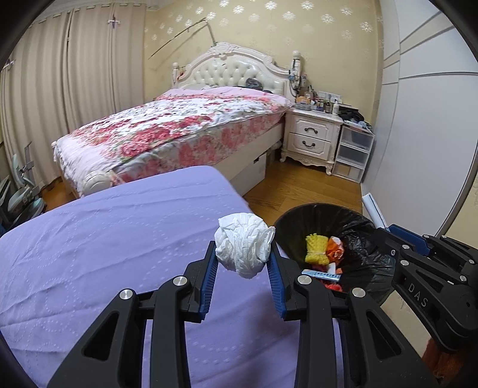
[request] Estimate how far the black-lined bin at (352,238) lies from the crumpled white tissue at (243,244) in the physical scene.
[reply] about 14.8 inches
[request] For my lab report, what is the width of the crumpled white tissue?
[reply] about 1.4 inches
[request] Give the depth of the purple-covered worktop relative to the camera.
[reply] about 8.2 inches
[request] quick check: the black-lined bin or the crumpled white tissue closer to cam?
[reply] the crumpled white tissue
